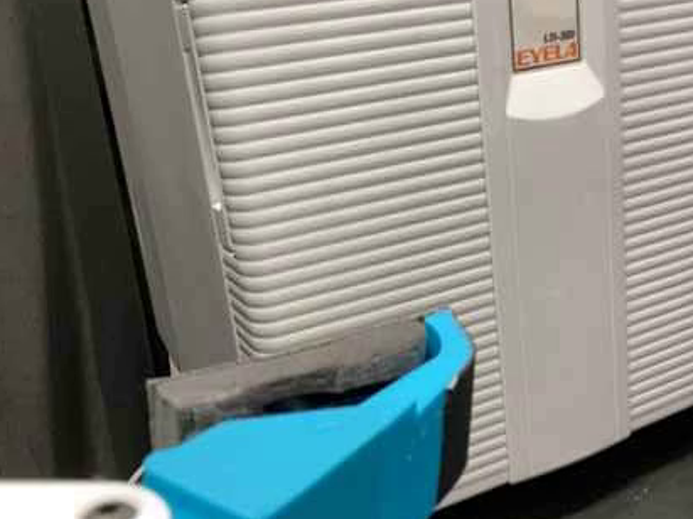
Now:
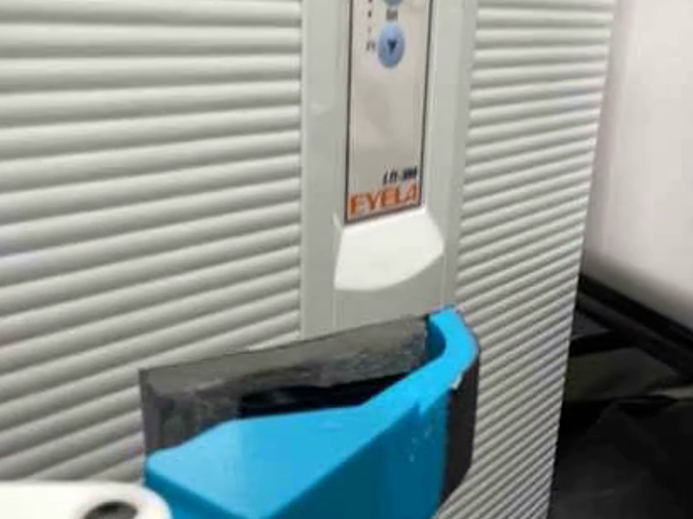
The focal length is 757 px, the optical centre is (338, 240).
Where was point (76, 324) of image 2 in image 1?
[329, 125]
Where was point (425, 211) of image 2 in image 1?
[585, 64]
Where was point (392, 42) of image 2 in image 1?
out of view
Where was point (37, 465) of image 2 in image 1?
[312, 211]
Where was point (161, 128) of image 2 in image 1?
[373, 3]
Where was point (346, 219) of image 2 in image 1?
[514, 68]
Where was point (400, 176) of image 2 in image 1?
[559, 36]
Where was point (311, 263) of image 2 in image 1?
[487, 97]
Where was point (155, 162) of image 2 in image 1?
[371, 24]
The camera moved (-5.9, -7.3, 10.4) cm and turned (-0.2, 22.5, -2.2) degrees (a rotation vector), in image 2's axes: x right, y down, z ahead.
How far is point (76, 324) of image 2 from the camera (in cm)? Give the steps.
Same point in image 1: (329, 125)
Lens distortion: small
Corrected for the turn = (329, 125) rotated by (0.2, -22.5, 2.2) degrees = (19, 106)
Parallax in y = 106 - 324 = -218 px
Pixels from centre = 106 - 240 = -134 px
Depth = (focal length * move down - pixels from centre * move ahead) / parallax = (757 * (-7.3) - (-134) * 10.4) / (-218) = (-5526.1 - (-1393.6)) / (-218) = -4132.5 / (-218) = 19.0 cm
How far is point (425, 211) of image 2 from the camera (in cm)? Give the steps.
Same point in image 1: (585, 64)
Lens distortion: small
Corrected for the turn = (585, 64) rotated by (0.2, -22.5, 2.2) degrees = (286, 73)
Parallax in x = 286 - 425 = -139 px
Pixels from centre = 286 - 338 = -52 px
Depth = (focal length * move right - pixels from centre * move ahead) / parallax = (757 * (-5.9) - (-52) * 10.4) / (-139) = (-4466.3 - (-540.8)) / (-139) = -3925.5 / (-139) = 28.2 cm
